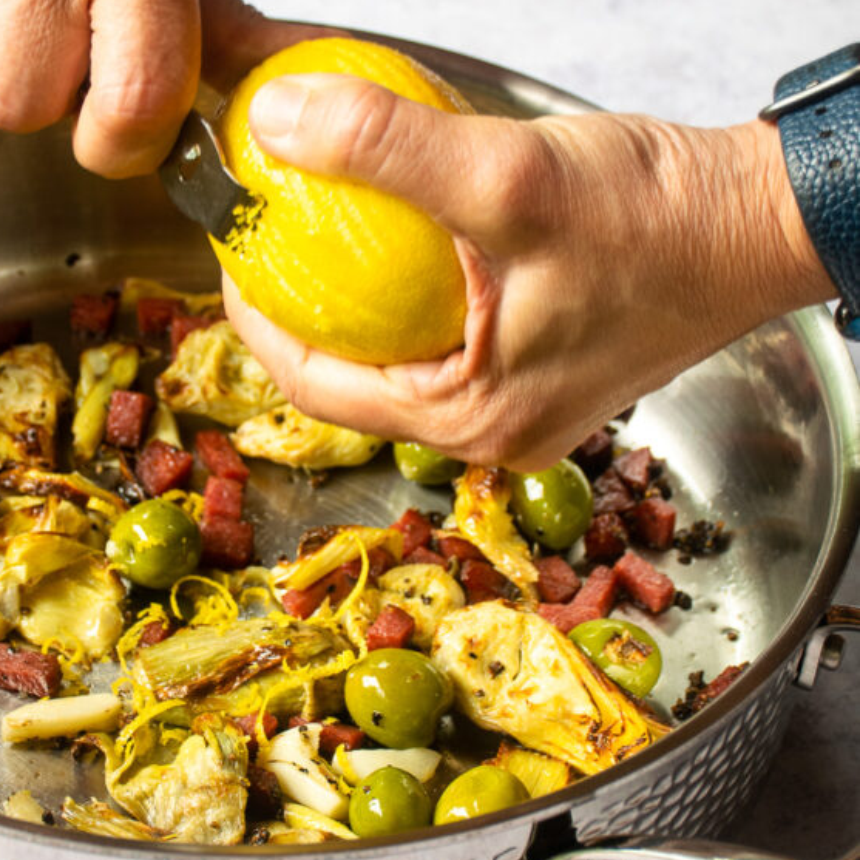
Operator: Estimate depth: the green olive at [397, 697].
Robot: The depth is 60.1 centimetres.
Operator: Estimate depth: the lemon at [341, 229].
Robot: The depth is 54.2 centimetres.
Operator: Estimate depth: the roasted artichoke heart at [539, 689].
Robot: The depth is 60.3 centimetres.
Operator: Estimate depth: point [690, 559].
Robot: The depth is 68.0 centimetres.
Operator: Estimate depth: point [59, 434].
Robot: The depth is 70.9 centimetres.
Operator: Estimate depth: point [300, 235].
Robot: The depth is 55.0 centimetres.
